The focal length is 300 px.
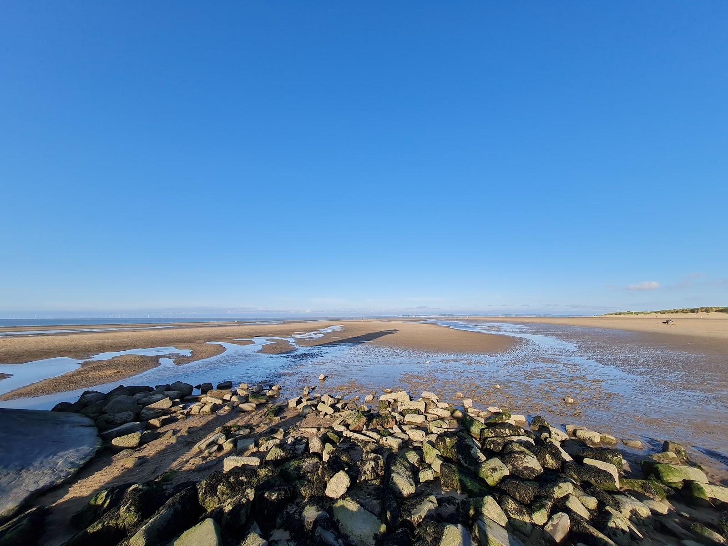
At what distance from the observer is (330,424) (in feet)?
31.0

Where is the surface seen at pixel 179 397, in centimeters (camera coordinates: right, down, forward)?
(-767, 516, 1259)

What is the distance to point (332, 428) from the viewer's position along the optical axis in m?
9.02

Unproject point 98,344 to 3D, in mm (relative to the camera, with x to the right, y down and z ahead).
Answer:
(-26126, 7019, 29938)

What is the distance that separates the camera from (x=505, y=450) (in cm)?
707

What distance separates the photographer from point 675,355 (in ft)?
69.6

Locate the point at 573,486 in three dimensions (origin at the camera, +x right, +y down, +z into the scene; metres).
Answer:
(3.88, 3.97, 5.64)

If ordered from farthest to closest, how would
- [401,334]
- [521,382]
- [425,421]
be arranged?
[401,334], [521,382], [425,421]

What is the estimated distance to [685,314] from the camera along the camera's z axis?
72188mm

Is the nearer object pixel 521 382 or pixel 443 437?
pixel 443 437

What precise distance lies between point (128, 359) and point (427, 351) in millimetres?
21781

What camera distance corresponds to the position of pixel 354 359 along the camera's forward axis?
70.4ft

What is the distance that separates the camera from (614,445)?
8062mm

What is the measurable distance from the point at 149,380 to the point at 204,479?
1244 centimetres

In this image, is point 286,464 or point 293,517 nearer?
point 293,517

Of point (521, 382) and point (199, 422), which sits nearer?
point (199, 422)

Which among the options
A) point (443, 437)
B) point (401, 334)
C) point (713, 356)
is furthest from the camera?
point (401, 334)

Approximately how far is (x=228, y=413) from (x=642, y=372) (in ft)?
67.3

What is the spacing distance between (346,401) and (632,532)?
847 cm

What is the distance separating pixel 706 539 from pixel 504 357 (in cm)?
1739

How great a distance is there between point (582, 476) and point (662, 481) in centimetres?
152

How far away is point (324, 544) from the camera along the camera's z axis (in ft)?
14.4

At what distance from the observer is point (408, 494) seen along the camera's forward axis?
225 inches
